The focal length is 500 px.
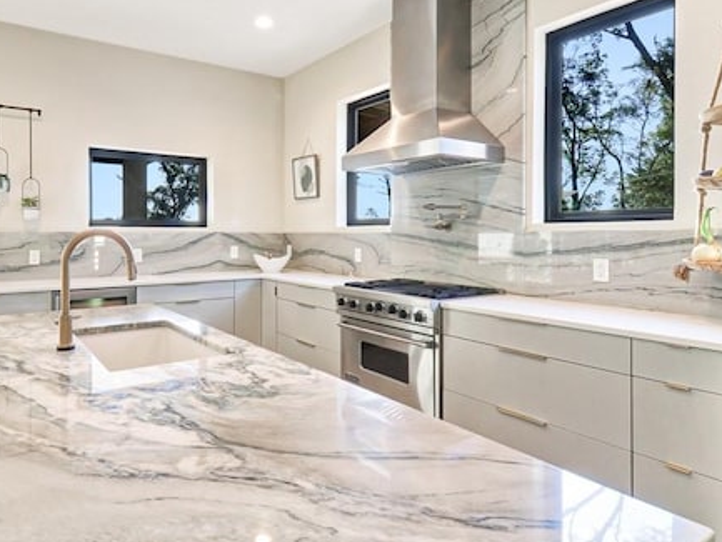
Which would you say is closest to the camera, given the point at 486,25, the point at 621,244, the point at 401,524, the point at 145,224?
the point at 401,524

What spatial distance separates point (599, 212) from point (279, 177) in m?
2.86

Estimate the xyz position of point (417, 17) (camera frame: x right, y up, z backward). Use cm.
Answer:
(32, 148, -288)

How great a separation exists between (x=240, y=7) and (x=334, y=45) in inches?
37.5

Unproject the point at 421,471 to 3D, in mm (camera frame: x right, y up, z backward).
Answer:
(79, -280, -733)

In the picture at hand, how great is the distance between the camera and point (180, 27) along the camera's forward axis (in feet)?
11.0

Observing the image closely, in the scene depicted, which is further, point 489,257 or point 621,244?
point 489,257

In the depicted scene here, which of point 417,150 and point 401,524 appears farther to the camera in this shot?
point 417,150

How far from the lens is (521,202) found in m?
2.82

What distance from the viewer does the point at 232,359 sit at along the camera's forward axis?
4.22ft

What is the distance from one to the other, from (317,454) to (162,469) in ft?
0.74

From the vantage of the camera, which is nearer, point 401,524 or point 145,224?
point 401,524

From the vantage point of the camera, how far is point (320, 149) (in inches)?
165

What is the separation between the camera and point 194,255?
4098 mm

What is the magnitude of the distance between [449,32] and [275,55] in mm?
1695

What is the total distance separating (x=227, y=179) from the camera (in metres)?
4.30

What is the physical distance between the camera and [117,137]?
3.63 m

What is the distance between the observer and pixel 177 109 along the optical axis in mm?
3955

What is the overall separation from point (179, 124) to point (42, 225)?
136 centimetres

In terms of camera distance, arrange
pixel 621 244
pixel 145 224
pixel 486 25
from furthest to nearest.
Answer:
1. pixel 145 224
2. pixel 486 25
3. pixel 621 244

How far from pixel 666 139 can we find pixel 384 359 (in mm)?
1710

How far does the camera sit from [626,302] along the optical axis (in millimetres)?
2429

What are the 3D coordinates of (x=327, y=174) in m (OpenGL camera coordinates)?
(-0.29, 0.81, -4.10)
